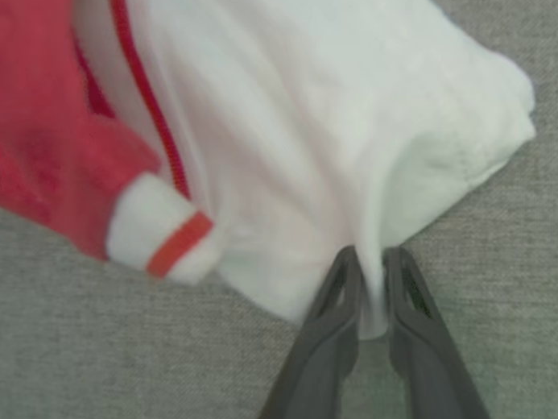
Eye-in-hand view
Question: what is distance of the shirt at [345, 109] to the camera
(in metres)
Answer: 0.090 metres

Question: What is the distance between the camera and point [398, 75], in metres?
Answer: 0.088 metres

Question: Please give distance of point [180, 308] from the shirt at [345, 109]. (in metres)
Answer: 0.067 metres

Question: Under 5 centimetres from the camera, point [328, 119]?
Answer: no

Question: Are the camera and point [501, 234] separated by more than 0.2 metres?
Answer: no

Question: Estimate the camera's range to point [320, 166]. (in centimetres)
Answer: 9.5 centimetres

